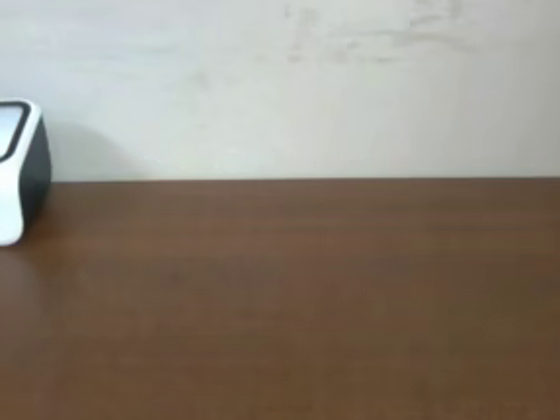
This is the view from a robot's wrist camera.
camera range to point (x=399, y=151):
63 centimeters
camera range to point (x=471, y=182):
62 centimeters
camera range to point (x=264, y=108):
61 centimeters
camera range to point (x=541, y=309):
42 centimeters
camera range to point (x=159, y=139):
63 centimeters
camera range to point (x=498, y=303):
43 centimeters
